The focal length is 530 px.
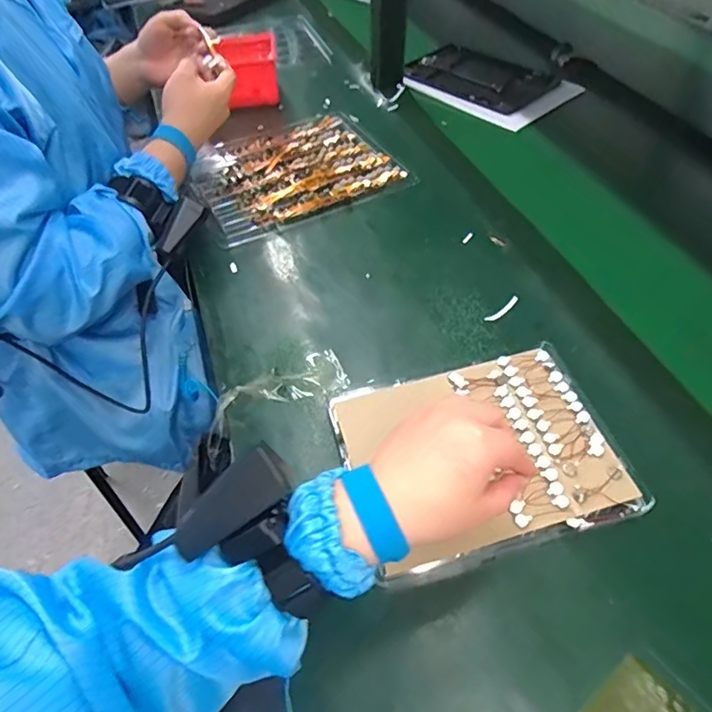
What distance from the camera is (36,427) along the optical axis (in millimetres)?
708

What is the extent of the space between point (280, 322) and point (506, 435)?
0.293 m

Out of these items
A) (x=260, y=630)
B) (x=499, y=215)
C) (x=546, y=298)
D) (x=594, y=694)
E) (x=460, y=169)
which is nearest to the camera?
(x=260, y=630)

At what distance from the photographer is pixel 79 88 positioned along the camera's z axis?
568 mm

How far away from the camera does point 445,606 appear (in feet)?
1.250

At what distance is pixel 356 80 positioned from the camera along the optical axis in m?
0.860

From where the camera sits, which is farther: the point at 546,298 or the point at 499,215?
the point at 499,215

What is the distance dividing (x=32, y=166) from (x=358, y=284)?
0.328 meters

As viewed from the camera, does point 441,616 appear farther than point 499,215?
No

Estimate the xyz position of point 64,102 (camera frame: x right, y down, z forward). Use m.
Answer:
(-0.291, -0.252, 0.532)

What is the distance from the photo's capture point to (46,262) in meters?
0.505

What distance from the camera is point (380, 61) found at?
79.6 cm

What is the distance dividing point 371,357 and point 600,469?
21.9cm

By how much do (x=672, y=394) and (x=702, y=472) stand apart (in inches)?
2.90

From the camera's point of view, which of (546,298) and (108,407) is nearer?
(546,298)

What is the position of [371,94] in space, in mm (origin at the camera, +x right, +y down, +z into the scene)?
(25, -413, 840)

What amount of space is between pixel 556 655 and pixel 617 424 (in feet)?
0.630

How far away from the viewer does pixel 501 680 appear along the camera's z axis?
35.1 cm

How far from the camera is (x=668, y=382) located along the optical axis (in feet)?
1.555

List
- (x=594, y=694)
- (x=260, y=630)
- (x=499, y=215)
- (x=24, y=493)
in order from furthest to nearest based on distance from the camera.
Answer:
1. (x=24, y=493)
2. (x=499, y=215)
3. (x=594, y=694)
4. (x=260, y=630)

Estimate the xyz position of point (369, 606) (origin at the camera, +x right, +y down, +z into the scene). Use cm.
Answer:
(1.0, 17.6, 37.5)

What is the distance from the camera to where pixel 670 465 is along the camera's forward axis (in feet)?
1.395

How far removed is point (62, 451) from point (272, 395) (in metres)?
0.423
